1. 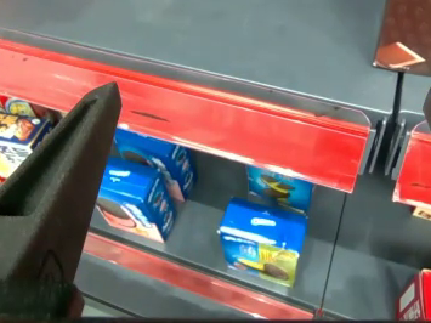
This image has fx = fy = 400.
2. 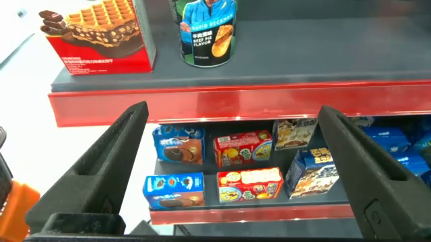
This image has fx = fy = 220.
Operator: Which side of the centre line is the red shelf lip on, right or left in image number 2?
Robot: right
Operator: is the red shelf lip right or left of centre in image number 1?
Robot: left
